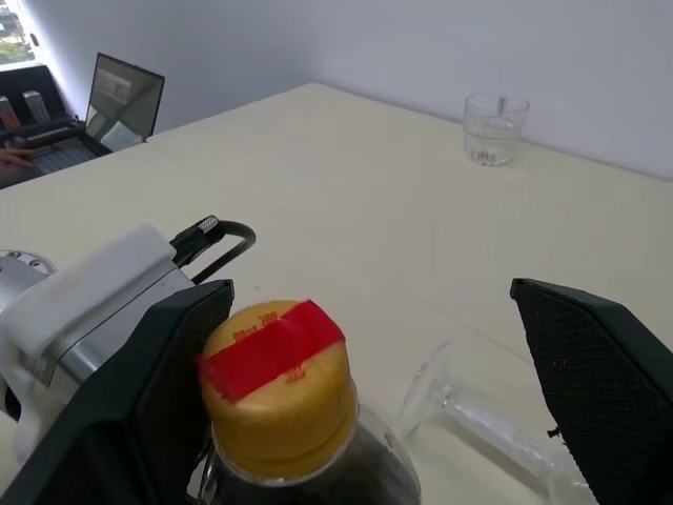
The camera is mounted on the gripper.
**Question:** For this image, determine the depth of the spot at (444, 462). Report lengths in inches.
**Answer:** 10.3 inches

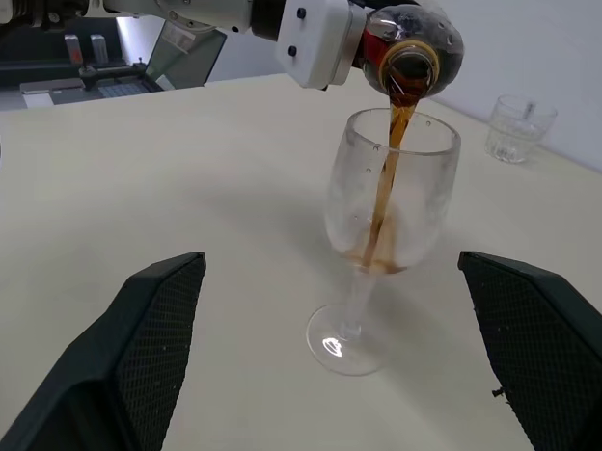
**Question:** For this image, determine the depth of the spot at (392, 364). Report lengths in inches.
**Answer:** 11.2 inches

